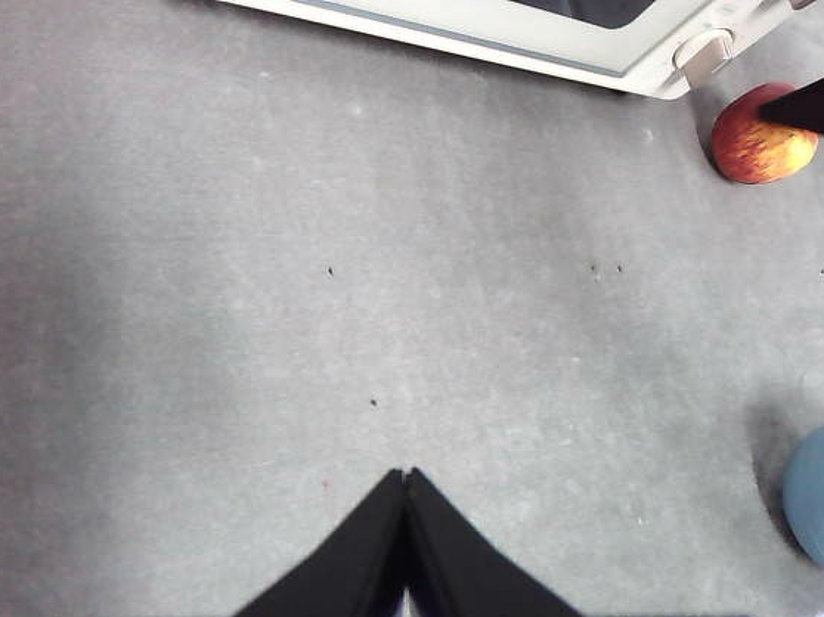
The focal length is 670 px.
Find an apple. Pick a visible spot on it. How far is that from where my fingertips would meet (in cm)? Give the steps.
Where the fingertips would meet: pixel (409, 516), depth ≈ 12.3 cm
Apple: pixel (755, 151), depth ≈ 50.9 cm
Forward = object depth - fingertip depth = 50.9 - 12.3 = 38.6 cm
Right of the fingertips ≈ 26.4 cm
Down from the fingertips ≈ -18.4 cm
Total distance = √(forward² + right² + down²) = √(38.6² + 26.4² + (-18.4)²) = 50.3 cm
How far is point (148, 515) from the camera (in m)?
0.275
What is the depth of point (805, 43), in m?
0.677
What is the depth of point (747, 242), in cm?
53.4
